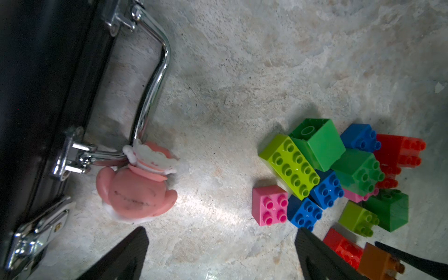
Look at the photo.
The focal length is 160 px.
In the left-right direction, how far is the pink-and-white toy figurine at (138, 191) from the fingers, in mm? left 58 mm
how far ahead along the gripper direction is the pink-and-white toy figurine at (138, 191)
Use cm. 2.2 cm
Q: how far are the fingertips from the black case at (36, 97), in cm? 11.2 cm
